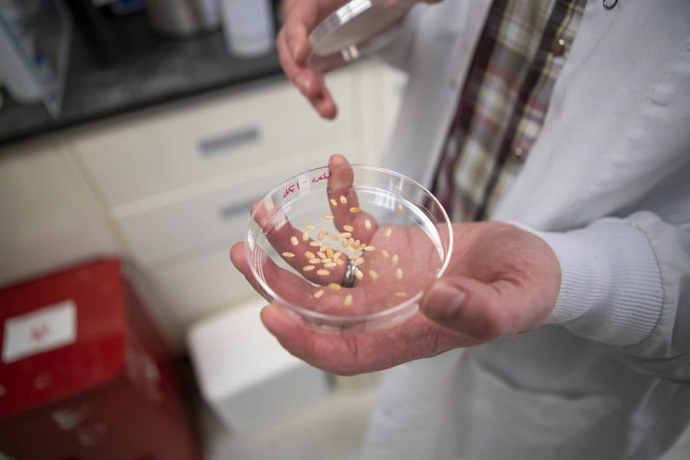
camera depth of pixel <677, 330> (centimetres):
20.6
camera depth of pixel <649, 395> (centimetres):
23.4
the clear petri dish @ <344, 237> depth estimate (centimetres):
24.7
camera depth of pixel <21, 373> (centimetres):
35.4
pixel <335, 212> camera depth (centimetres):
24.6
